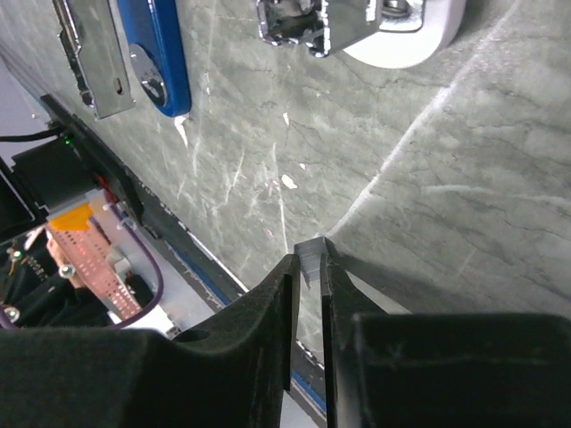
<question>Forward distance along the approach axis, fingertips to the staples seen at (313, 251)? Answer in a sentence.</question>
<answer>To be level with the staples seen at (313, 251), the gripper must still advance 0.7 cm.</answer>
